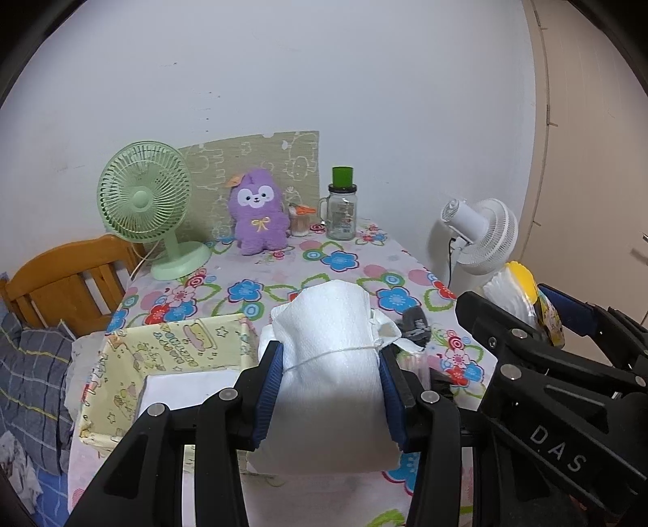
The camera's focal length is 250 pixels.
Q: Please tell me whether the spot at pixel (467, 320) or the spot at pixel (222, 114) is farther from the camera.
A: the spot at pixel (222, 114)
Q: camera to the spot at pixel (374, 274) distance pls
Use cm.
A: 51.5 centimeters
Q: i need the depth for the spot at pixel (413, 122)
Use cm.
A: 64.6 centimeters
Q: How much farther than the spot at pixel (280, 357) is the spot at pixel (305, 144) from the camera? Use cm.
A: 50.8 centimeters
